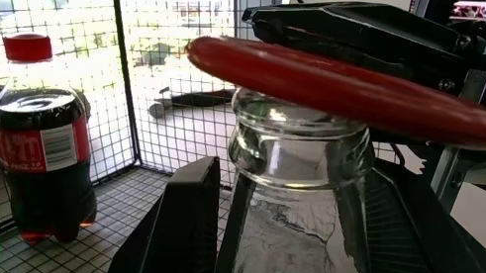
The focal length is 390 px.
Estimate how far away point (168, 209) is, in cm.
8.0
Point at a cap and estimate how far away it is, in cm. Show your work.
Position in the image: (26, 46)
Opposite edges: (27, 34), (27, 61)
Size in the image = 61 - 34 = 27 px
Physical size ≈ 1.9 cm
Distance = focal length · physical size / size in the image = 390 · 1.9 / 27 = 27.4 cm
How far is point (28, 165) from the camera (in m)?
0.271
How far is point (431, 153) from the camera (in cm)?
13.2
